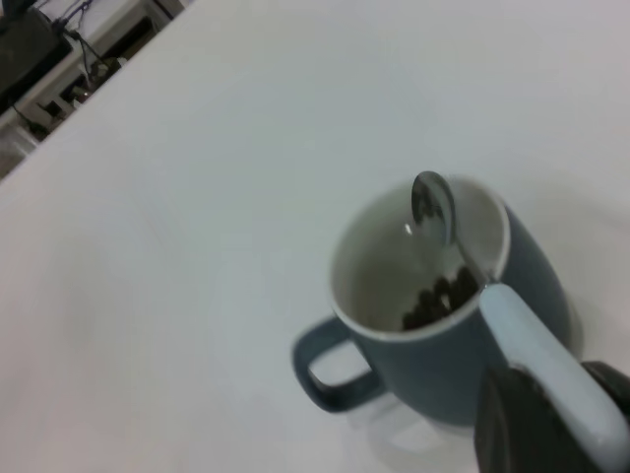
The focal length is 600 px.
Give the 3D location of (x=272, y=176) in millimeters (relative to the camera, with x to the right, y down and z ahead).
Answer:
(-29, -49, 455)

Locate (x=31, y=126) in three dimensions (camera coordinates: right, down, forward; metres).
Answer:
(-0.512, -0.212, 1.115)

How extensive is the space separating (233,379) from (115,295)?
0.159 meters

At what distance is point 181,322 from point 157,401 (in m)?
0.056

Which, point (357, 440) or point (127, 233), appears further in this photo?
point (127, 233)

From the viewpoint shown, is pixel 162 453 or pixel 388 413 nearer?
pixel 388 413

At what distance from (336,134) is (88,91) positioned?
81.6cm

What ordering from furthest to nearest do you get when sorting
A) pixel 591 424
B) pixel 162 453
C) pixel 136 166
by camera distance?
pixel 136 166, pixel 162 453, pixel 591 424

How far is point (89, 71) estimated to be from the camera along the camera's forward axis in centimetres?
108.8

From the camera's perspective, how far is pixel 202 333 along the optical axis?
0.400 m

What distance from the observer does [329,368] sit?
33.3cm

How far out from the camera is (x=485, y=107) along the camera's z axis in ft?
1.239

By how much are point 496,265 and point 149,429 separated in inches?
10.26

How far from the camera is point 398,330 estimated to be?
0.244 metres

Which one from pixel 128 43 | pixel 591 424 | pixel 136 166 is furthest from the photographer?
pixel 128 43

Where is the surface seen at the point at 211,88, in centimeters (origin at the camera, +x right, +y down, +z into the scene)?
(-9.5, -14.8, 58.1)

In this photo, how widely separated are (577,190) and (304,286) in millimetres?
165

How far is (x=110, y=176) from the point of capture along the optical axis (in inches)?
23.20

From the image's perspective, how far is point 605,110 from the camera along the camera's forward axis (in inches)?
12.99

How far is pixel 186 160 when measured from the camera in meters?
0.532

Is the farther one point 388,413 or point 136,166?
point 136,166

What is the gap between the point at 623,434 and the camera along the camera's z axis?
0.345 ft

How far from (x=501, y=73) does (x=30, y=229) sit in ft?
1.574
